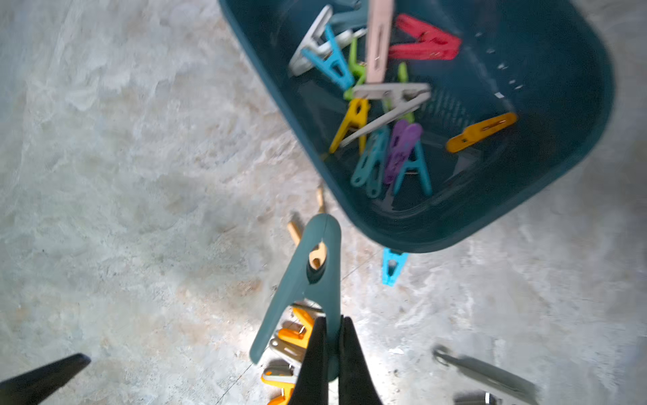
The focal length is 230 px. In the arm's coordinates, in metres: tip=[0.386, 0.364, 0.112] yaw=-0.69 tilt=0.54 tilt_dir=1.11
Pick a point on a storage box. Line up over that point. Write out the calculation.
Storage box: pixel (437, 240)
Where the gripper would land: (343, 270)
Error right in the image ≈ 0.058 m
Error up in the image ≈ 0.032 m
Image right, in the arm's axes = (cos(yaw), sin(yaw)) = (cos(-0.69), sin(-0.69)) = (0.771, -0.637)
Image up, in the arm's axes = (-sin(yaw), cos(yaw)) = (0.637, 0.771)
Move = error right × image right + error up × image up = 0.058 × (0.771, -0.637) + 0.032 × (0.637, 0.771) = (0.065, -0.012) m
New position = tip + move = (0.386, 0.364) + (0.065, -0.012) = (0.451, 0.352) m
Length of the move = √(0.065² + (-0.012)²) = 0.066 m
Already lined up (within 0.02 m)? 0.066 ≥ 0.02, so no
